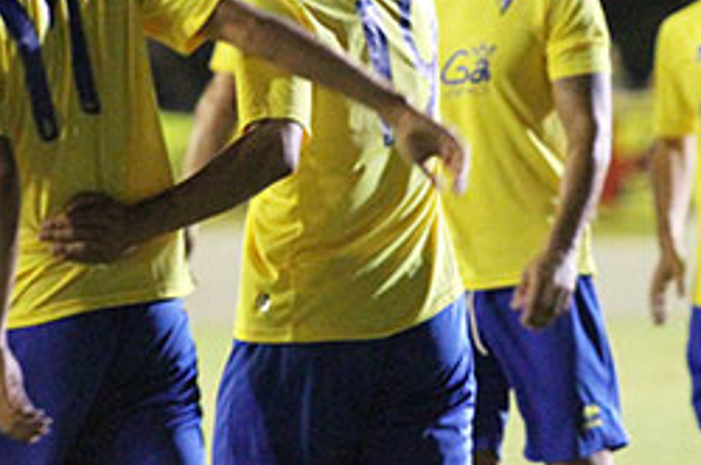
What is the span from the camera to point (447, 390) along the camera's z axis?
11.9 metres

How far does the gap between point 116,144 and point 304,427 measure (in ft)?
3.13

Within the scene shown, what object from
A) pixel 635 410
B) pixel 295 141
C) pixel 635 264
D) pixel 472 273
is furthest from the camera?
pixel 635 264

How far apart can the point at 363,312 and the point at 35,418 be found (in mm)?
1258

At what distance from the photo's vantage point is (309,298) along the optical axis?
11825 mm

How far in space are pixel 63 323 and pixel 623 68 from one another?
4710 centimetres

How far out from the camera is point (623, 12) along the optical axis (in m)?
68.9

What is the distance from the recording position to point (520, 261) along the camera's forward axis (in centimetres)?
1493

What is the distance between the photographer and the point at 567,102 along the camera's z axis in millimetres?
14375

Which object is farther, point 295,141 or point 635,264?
point 635,264

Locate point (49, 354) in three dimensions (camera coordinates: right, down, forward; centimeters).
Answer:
(-57, 23, 1106)

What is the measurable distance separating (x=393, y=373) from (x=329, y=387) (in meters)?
0.14

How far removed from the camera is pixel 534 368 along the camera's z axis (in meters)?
14.6

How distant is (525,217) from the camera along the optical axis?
15.0 meters

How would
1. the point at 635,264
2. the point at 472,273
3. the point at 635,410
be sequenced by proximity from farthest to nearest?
the point at 635,264 → the point at 635,410 → the point at 472,273

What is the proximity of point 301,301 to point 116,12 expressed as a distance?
0.95m

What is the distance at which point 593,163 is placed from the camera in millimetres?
13909

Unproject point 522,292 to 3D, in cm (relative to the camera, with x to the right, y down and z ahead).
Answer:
(39, 14, 1339)

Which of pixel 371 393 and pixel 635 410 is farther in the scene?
pixel 635 410

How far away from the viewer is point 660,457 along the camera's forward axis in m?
27.3

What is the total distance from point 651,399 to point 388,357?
21.3 metres

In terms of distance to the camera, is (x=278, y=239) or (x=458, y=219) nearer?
(x=278, y=239)

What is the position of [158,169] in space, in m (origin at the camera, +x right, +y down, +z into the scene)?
(-0.37, -0.12, 11.27)
